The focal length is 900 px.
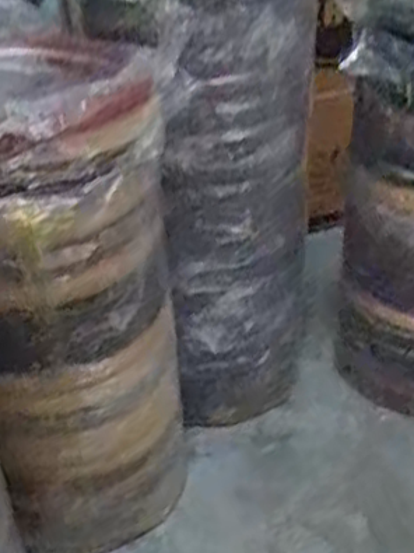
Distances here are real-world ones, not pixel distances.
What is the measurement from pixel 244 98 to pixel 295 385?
1.955 ft

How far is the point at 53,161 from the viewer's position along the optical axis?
1.049m

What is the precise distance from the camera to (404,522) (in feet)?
4.909

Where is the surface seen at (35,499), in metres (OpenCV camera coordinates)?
(-0.266, 0.342, 1.350)

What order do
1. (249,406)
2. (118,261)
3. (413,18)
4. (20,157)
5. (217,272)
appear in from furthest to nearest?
(249,406)
(217,272)
(413,18)
(118,261)
(20,157)

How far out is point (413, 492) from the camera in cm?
154.2

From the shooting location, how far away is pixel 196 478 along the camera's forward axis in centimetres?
159.4

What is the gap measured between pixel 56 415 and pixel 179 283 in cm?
31.8

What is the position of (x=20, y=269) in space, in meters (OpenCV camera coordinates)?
(-0.234, -0.008, 1.135)

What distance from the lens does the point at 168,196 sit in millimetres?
1401

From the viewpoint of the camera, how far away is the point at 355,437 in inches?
64.92

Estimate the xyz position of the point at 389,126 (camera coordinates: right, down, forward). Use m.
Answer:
(0.283, -0.227, 1.453)

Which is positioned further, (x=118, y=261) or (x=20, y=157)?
(x=118, y=261)

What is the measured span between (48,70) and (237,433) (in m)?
0.746

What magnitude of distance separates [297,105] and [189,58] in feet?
0.737

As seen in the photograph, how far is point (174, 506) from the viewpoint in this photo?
1509 millimetres

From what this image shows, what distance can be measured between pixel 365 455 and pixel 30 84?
0.870 meters

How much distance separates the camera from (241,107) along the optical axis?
1.391m

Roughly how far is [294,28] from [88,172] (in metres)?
0.450

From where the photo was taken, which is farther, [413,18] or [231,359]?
[231,359]

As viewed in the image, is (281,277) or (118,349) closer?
(118,349)

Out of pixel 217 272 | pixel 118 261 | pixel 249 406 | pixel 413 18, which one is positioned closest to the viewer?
pixel 118 261

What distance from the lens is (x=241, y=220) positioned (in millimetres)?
1485
